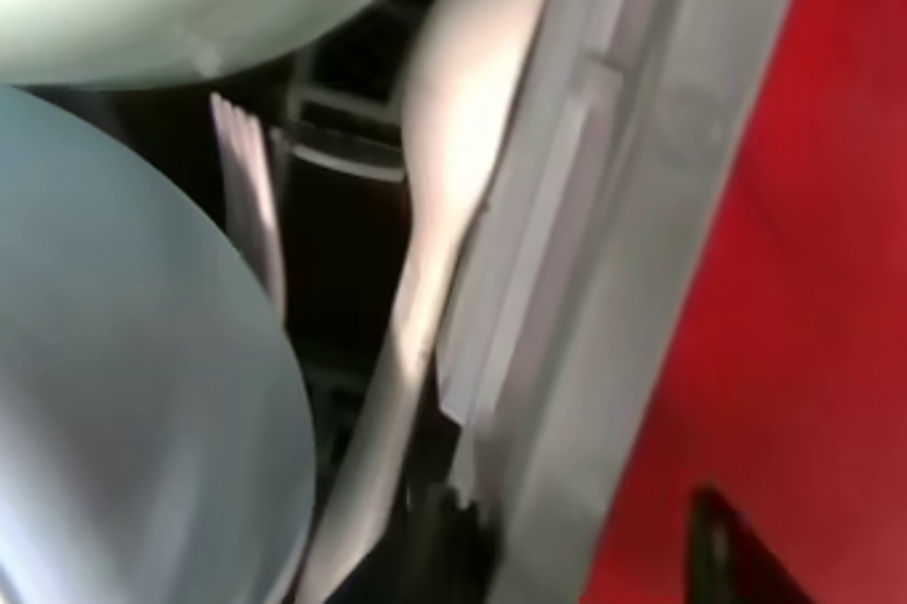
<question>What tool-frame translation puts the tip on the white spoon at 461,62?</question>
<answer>left by 1.7 centimetres, up by 3.9 centimetres and forward by 5.1 centimetres</answer>
